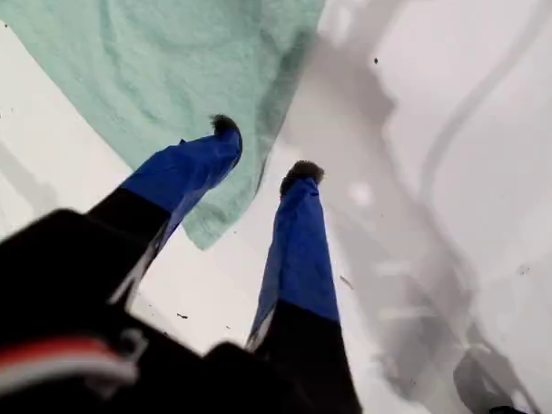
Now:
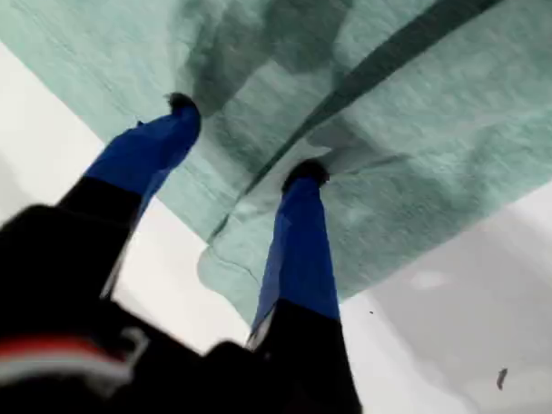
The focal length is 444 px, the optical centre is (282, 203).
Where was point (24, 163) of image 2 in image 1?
[61, 177]
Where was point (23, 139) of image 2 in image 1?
[62, 161]
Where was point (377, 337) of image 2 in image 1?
[248, 243]
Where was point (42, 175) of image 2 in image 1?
[70, 183]
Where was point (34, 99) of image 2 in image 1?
[71, 135]
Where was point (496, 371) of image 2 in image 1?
hidden
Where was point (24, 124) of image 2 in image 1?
[64, 151]
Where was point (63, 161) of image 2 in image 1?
[82, 170]
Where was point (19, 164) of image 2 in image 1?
[58, 179]
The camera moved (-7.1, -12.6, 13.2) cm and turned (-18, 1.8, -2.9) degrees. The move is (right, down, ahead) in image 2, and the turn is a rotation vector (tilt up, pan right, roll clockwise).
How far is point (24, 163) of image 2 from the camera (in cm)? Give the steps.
Match in image 1: (61, 177)
Lens distortion: small
With the camera's turn undone = (61, 177) rotated by (18, -1.8, 2.9) degrees = (31, 15)
Shift in y = 15 − 163 = -148 px
Pixels from centre = 15 − 203 = -188 px
Depth = (focal length × move down − pixels from centre × move ahead) ÷ shift = (444 × (-12.6) − (-188) × 13.2) ÷ (-148) = (-5594.4 − (-2481.6)) ÷ (-148) = -3112.8 ÷ (-148) = 21.0 cm
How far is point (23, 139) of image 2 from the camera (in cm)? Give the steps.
Match in image 1: (62, 161)
Lens distortion: small
With the camera's turn undone = (62, 161) rotated by (18, -1.8, 2.9) degrees = (30, -5)
Shift in y = -5 − 139 = -144 px
Pixels from centre = -5 − 203 = -208 px
Depth = (focal length × move down − pixels from centre × move ahead) ÷ shift = (444 × (-12.6) − (-208) × 13.2) ÷ (-144) = (-5594.4 − (-2745.6)) ÷ (-144) = -2848.8 ÷ (-144) = 19.8 cm
